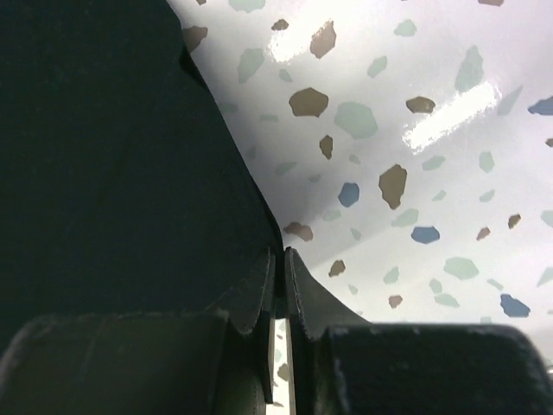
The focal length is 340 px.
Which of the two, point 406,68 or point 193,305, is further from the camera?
point 193,305

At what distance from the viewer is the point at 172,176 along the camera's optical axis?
22.3cm

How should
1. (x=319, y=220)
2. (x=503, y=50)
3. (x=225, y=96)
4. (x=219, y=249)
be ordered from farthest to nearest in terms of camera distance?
(x=219, y=249)
(x=319, y=220)
(x=225, y=96)
(x=503, y=50)

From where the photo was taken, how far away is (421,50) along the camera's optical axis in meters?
0.161

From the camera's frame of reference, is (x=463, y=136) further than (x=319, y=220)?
No

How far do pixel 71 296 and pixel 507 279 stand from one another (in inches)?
11.53

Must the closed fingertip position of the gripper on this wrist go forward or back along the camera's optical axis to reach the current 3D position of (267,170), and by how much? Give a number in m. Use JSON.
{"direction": "forward", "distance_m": 0.058}

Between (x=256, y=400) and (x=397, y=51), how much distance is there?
6.37 inches

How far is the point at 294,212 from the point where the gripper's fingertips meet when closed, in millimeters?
69

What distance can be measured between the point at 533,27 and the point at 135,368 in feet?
0.641

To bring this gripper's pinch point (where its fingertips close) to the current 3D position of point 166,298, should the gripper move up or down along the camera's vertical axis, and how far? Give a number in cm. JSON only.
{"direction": "down", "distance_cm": 4.7}

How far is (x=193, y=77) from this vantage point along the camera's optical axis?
0.632ft

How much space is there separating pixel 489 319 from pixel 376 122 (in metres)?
0.161

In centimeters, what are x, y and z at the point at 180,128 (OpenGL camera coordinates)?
(-6.3, 5.2, -20.8)

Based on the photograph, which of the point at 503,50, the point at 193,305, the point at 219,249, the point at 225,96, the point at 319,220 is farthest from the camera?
the point at 193,305

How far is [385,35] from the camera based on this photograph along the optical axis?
0.531ft

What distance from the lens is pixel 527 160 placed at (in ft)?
0.563

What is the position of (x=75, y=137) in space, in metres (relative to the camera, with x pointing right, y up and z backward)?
(-0.134, 0.049, -0.217)

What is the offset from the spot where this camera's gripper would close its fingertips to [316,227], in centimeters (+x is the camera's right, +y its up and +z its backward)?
(2.3, 0.8, -6.7)

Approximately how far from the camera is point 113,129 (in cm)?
21.5

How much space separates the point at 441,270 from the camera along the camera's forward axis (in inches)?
8.25

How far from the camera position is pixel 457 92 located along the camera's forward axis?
0.542 ft

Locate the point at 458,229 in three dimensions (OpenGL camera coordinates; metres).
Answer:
(0.101, -0.010, -0.196)

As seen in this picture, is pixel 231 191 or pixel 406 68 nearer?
pixel 406 68

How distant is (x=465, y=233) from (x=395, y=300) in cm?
6.4

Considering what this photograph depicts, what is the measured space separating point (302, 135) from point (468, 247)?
11.8 cm

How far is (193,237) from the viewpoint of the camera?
23.9cm
